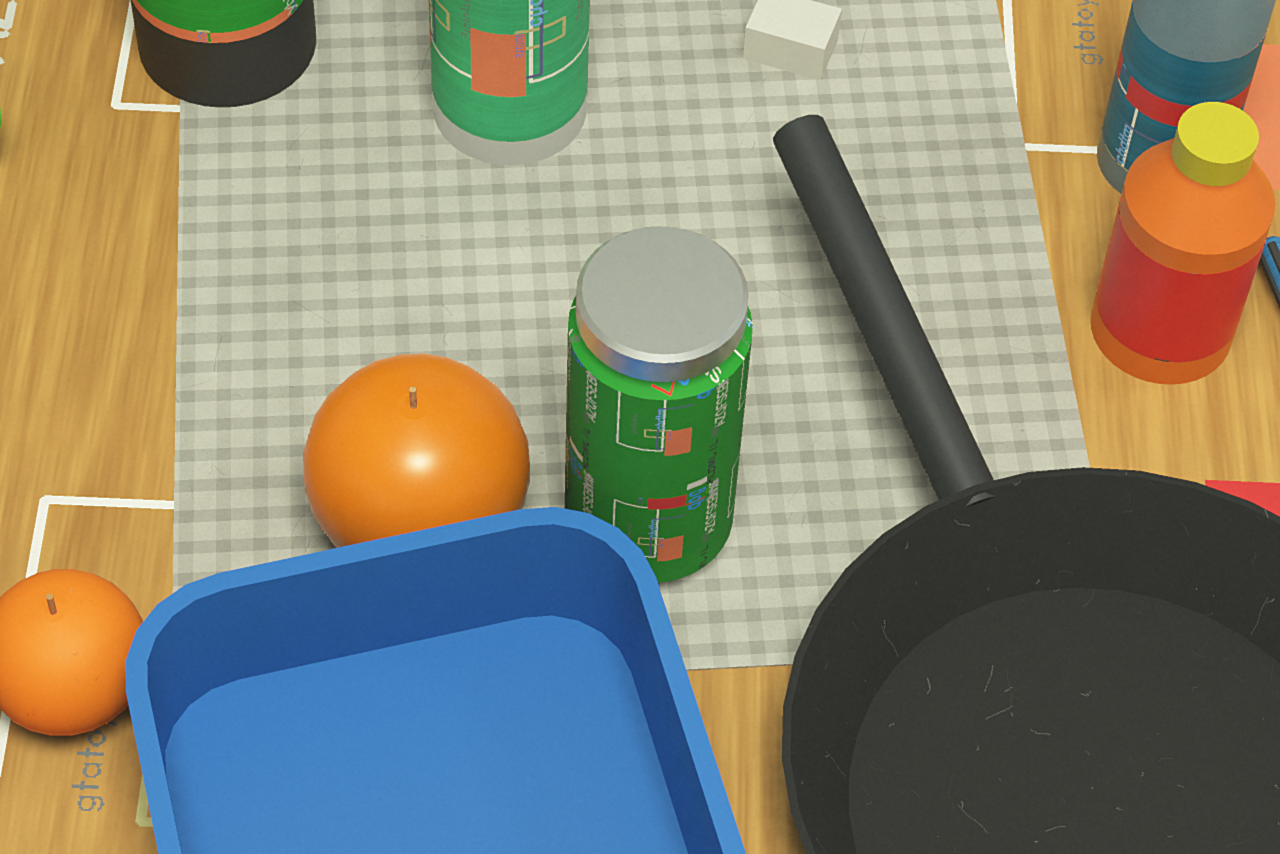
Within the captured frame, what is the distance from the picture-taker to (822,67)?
124.7 cm

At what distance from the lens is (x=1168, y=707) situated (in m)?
1.077

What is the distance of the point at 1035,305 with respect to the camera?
3.896ft

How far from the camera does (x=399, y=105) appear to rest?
123.8 cm

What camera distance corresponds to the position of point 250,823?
40.90 inches

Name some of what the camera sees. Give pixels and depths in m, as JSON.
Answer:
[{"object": "bottle", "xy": [1184, 249], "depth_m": 1.100}, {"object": "jar", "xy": [658, 393], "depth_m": 1.002}]

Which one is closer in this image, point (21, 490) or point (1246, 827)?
point (1246, 827)

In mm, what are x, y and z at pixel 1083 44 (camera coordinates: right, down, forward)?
(192, -166, 1272)

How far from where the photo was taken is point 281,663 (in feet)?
3.514

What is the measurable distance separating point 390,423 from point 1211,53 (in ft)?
1.167

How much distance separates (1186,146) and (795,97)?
0.217 m

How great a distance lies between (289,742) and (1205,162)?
39.6 cm

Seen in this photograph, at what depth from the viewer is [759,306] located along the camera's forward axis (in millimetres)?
1183

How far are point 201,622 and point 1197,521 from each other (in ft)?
1.203

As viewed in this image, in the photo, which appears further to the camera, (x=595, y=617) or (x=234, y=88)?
(x=234, y=88)

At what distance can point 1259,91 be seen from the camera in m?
1.260

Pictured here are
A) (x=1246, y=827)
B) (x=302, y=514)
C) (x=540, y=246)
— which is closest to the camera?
(x=1246, y=827)

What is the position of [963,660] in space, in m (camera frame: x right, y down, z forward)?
(0.120, 0.086, 1.085)
